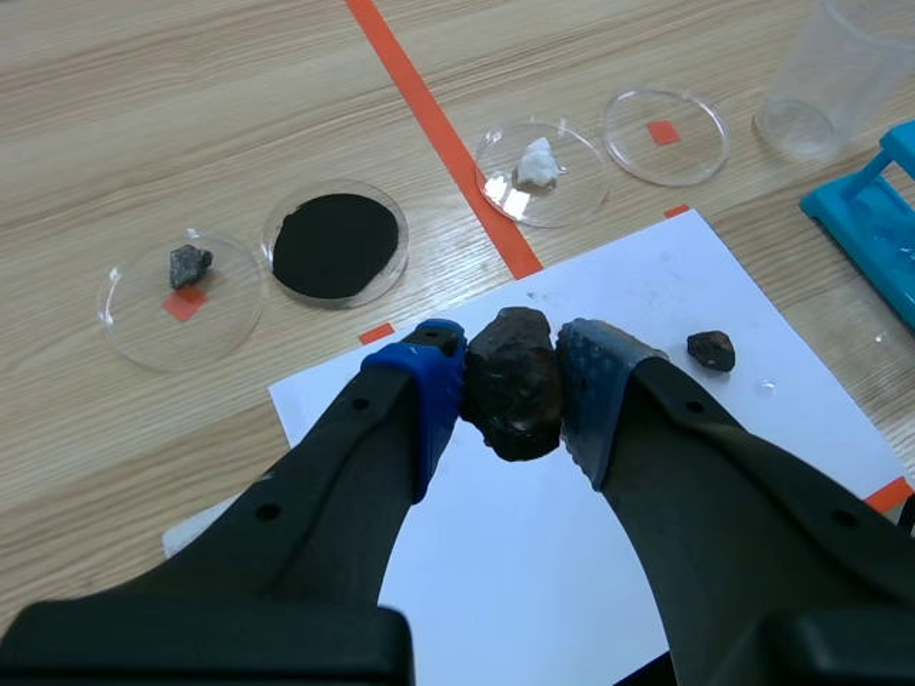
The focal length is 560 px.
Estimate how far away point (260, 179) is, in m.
0.36
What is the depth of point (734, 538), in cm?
8.3
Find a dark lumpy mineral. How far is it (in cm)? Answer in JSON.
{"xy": [512, 389], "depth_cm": 12.9}
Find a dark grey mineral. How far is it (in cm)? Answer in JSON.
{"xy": [189, 263], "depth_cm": 31.1}
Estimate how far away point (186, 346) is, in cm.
30.9
